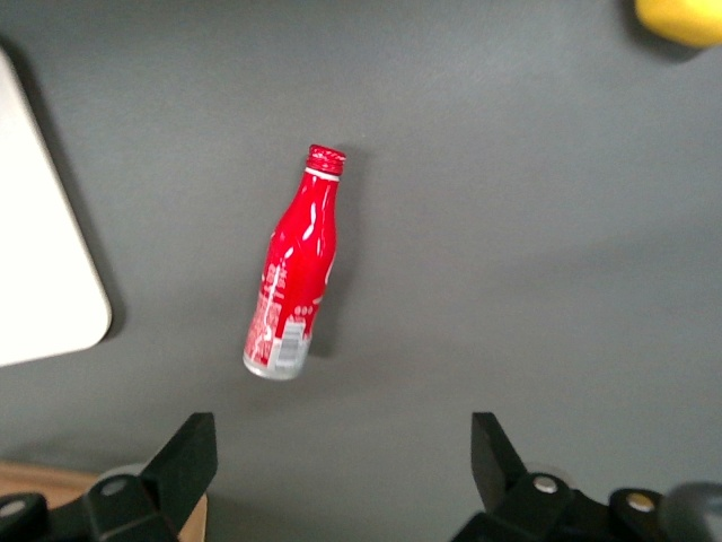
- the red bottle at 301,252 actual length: 186mm
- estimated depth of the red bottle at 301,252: 328mm
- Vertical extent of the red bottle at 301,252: 45mm
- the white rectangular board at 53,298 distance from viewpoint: 380mm
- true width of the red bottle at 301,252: 49mm
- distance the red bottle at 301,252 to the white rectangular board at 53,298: 236mm
